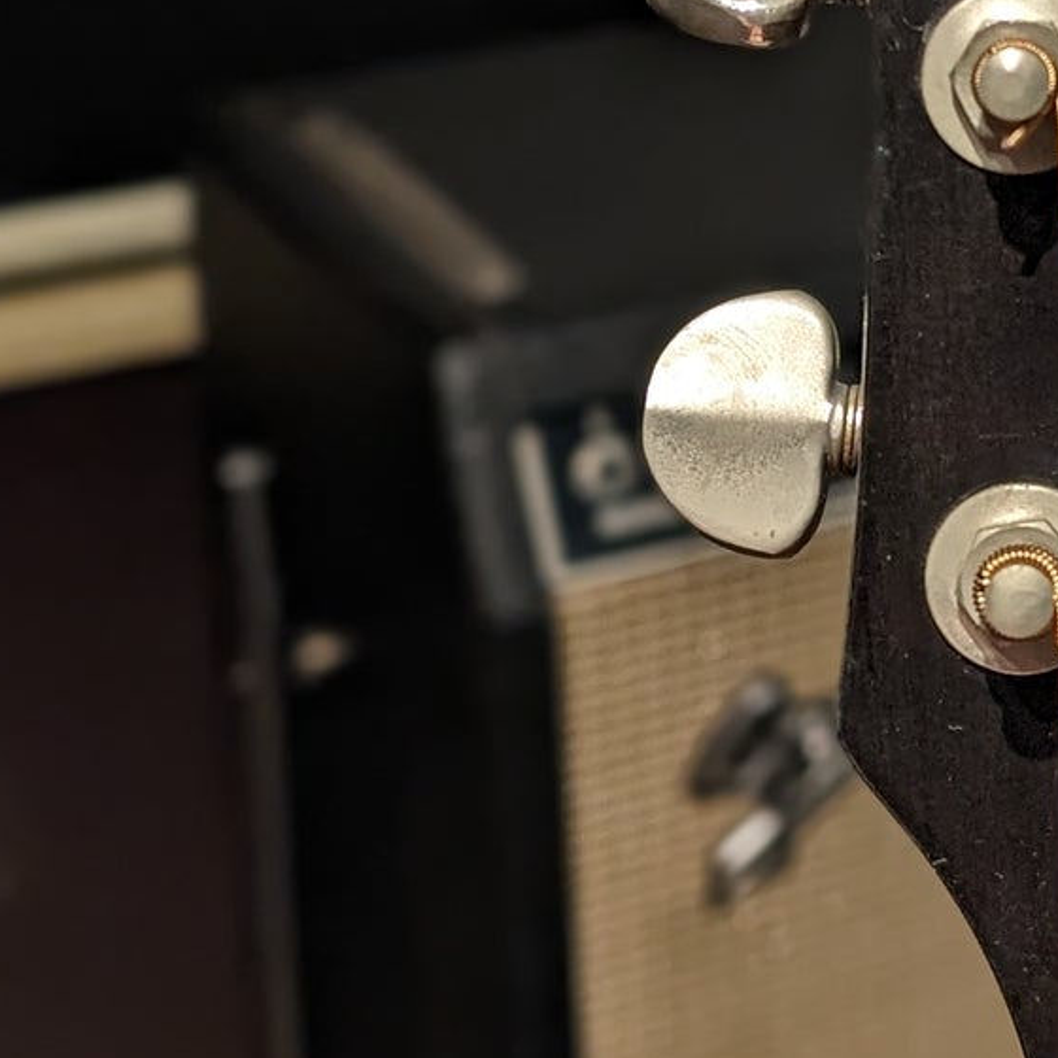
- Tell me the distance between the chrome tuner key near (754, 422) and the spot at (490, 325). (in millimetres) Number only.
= 186
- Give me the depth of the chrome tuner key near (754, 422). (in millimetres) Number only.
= 465
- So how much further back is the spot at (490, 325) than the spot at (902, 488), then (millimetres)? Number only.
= 172
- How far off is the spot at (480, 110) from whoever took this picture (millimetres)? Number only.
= 713
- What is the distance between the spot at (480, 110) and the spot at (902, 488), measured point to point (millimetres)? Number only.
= 251
